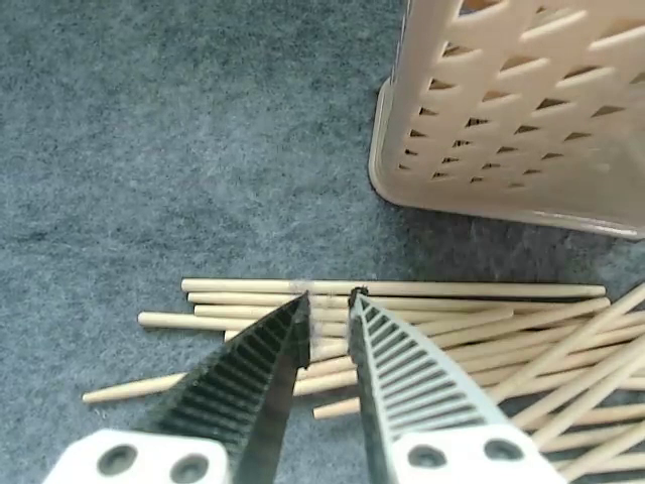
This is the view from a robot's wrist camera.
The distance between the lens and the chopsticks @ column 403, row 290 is 20.7 cm.
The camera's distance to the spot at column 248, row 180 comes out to 22.7 cm.
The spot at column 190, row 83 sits 24.2 cm from the camera.
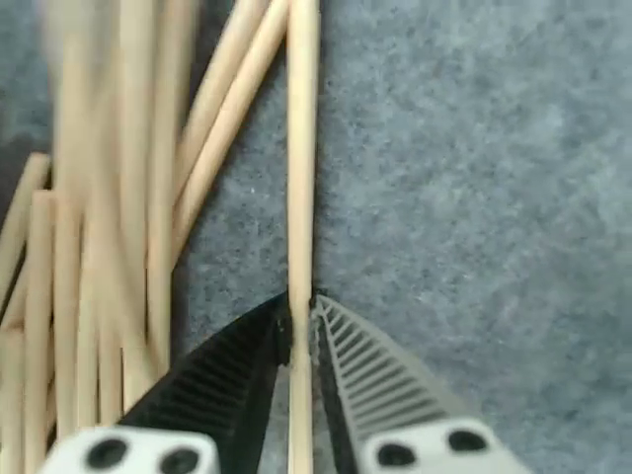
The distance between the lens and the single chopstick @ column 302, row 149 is 10.0 cm.
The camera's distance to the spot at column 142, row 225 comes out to 10.5 cm.
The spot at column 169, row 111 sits 9.7 cm from the camera.
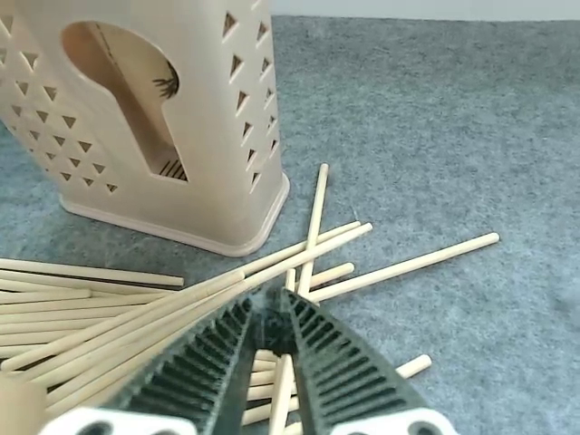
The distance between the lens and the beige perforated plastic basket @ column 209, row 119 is 16.4 cm.
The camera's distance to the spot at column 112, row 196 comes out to 23.2 cm.
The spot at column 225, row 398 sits 8.0 cm from the camera.
